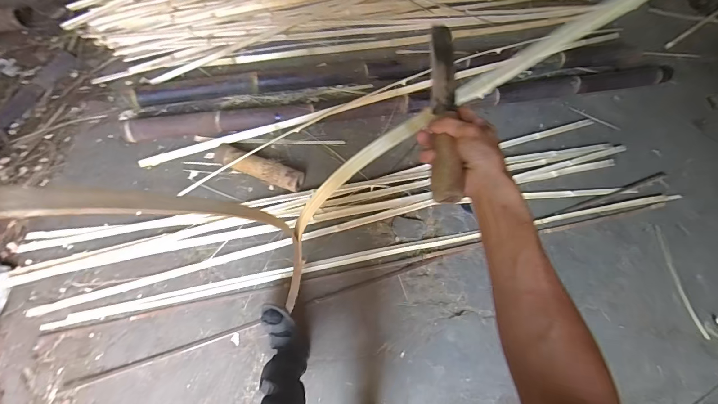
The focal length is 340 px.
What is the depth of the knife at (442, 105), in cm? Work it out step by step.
Edges: (447, 26), (447, 202)
True size across the line of sight ≈ 21.5 cm
Size in pixels = 202 - 26 = 176 px
Depth = focal length × true size / size in pixels = 340 × 21.5 / 176 = 41.5 cm
